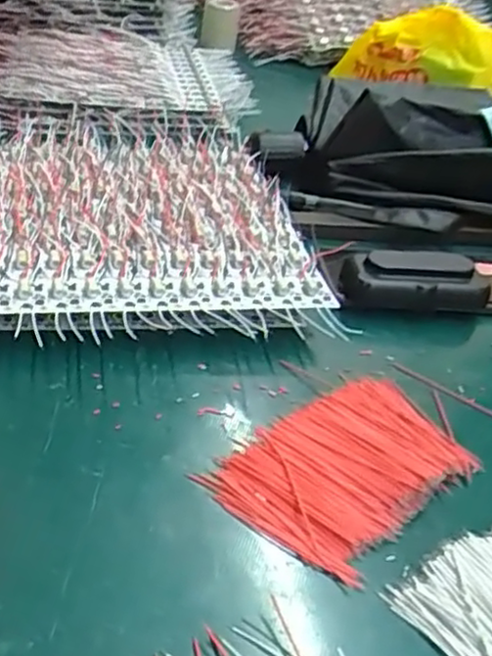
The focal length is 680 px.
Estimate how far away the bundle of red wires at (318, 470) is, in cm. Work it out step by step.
Opposite edges: (256, 532), (401, 392)
Physical size ≈ 11.8 cm
Apparent size = √((401 − 256)² + (532 − 392)²) = 202 px
Distance from the camera = focal length × physical size ÷ apparent size = 680 × 11.8 ÷ 202 = 39.7 cm
